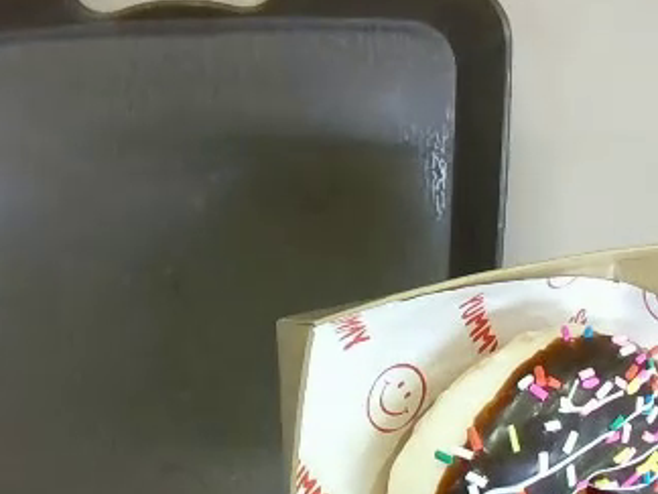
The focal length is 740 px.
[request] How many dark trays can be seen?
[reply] There is one dark tray.
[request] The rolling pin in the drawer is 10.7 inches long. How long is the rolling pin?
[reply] 10.7 inches
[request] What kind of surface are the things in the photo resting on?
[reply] A plain, pale surface
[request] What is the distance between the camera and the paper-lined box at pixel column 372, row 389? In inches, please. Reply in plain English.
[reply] Measured from the camera, the paper-lined box at pixel column 372, row 389 is 5.5 in away.
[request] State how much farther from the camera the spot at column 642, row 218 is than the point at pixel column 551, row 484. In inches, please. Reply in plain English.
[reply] The distance from the camera to the spot at column 642, row 218 exceeds that to the point at pixel column 551, row 484 by 8.2 in.
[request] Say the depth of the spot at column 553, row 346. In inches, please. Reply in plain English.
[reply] In camera coordinates, the spot at column 553, row 346 has a depth of 5.8 in.
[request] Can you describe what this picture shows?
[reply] A dark tray lies on a pale surface, and at the lower right is part of a box lined with printed paper, holding a round treat with dark icing, white drizzle and colorful sprinkles.
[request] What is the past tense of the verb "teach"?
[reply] The past tense of "teach" is "taught".
